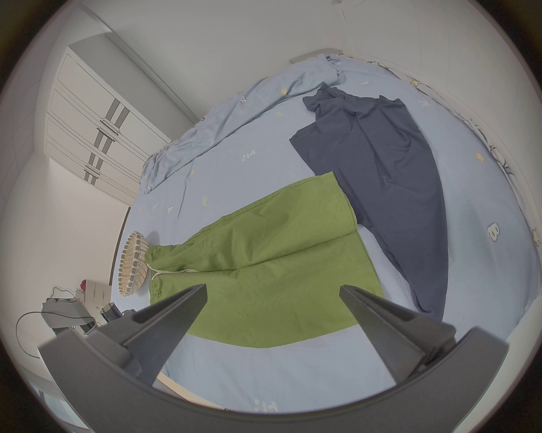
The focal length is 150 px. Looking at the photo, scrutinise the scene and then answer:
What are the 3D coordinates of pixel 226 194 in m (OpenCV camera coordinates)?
(-0.126, -0.064, 0.406)

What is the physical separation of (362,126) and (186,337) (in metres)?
0.68

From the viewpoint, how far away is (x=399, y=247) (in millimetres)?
169

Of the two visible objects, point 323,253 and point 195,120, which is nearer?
point 323,253

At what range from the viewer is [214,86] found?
1.08m

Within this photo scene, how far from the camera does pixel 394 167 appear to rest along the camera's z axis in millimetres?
224

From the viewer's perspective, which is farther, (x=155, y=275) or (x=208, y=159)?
(x=208, y=159)

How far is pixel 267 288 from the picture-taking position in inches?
9.22

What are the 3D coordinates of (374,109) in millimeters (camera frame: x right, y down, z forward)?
(289, -300, 297)

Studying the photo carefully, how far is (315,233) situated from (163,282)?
0.37 meters

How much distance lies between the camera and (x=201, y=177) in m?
0.52

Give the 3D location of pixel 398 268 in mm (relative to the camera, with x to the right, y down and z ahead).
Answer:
(187, 76, 166)

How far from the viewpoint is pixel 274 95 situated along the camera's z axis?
0.51 metres

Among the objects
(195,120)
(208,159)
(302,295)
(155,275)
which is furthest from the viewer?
(195,120)

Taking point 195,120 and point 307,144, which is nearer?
point 307,144

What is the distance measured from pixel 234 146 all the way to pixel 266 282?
0.48 metres

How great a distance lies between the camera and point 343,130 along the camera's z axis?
0.31 m

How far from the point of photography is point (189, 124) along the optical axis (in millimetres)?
1295

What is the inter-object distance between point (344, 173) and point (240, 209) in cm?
24.6

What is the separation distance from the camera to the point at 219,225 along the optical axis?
1.166 feet

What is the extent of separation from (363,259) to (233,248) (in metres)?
0.22

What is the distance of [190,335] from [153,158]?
3.984 feet

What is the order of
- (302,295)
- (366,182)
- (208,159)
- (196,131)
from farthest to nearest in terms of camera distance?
(196,131) → (208,159) → (366,182) → (302,295)
